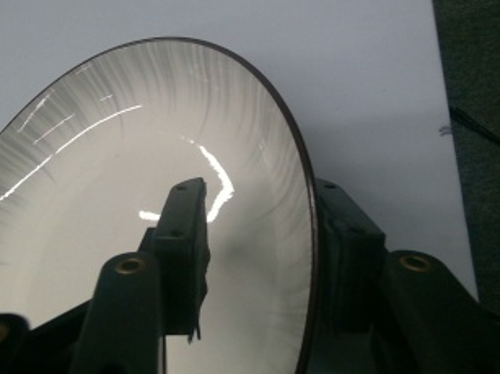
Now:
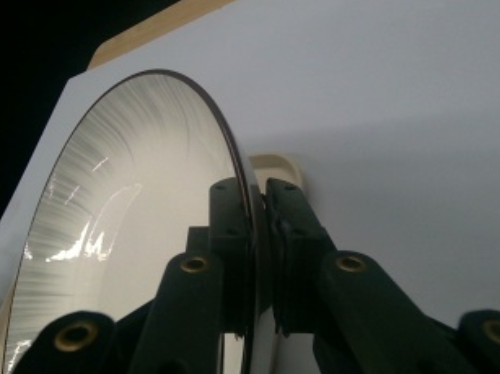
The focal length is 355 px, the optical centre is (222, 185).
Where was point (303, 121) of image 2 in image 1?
[16, 110]
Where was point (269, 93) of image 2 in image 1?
[2, 83]
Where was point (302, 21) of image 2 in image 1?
[43, 7]
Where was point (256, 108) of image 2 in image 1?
out of view
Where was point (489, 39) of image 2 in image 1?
[152, 20]
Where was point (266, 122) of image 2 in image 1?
out of view
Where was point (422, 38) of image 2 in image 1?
[114, 20]
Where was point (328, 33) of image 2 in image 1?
[57, 18]
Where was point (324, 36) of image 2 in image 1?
[54, 22]
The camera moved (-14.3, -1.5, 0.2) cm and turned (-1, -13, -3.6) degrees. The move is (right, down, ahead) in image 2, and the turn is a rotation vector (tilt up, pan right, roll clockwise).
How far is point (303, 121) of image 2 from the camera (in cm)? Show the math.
Same point in image 1: (16, 110)
Lens distortion: small
With the camera's turn undone = (16, 110) rotated by (1, 13, 3.6) degrees = (117, 102)
Parallax in x = 117 − 303 = -186 px
Pixels from centre = 117 − 222 = -105 px
Depth = (focal length × move right − pixels from centre × move ahead) ÷ parallax = (355 × (-14.3) − (-105) × 0.2) ÷ (-186) = (-5076.5 − (-21)) ÷ (-186) = -5055.5 ÷ (-186) = 27.2 cm
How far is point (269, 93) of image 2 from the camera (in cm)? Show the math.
Same point in image 1: (2, 83)
Lens distortion: small
With the camera's turn undone = (2, 83) rotated by (1, 13, 3.6) degrees = (106, 77)
Parallax in x = 106 − 269 = -163 px
Pixels from centre = 106 − 222 = -116 px
Depth = (focal length × move right − pixels from centre × move ahead) ÷ parallax = (355 × (-14.3) − (-116) × 0.2) ÷ (-163) = (-5076.5 − (-23.2)) ÷ (-163) = -5053.3 ÷ (-163) = 31.0 cm
